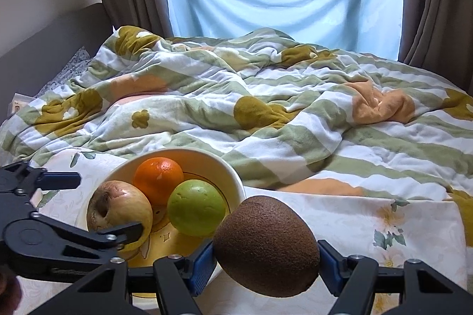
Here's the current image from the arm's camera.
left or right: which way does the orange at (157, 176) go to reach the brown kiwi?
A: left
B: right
B
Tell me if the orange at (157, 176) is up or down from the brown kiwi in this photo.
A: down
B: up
B
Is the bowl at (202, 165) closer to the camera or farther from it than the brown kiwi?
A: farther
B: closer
A
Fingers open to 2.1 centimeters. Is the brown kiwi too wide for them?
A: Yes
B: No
A
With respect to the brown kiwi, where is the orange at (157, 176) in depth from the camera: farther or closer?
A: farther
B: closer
A
